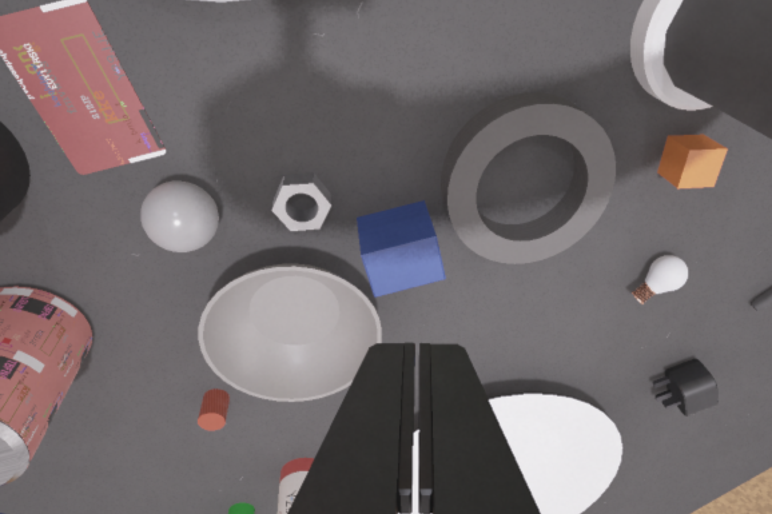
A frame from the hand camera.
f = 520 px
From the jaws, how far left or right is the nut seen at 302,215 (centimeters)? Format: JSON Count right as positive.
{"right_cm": -7.8}
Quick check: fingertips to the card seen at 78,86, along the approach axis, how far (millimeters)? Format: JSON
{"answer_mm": 231}
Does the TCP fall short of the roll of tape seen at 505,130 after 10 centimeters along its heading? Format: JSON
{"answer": true}
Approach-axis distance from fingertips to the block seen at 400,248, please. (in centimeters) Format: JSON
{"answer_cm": 21.1}
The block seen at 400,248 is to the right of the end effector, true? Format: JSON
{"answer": false}
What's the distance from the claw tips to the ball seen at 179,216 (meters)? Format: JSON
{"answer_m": 0.254}
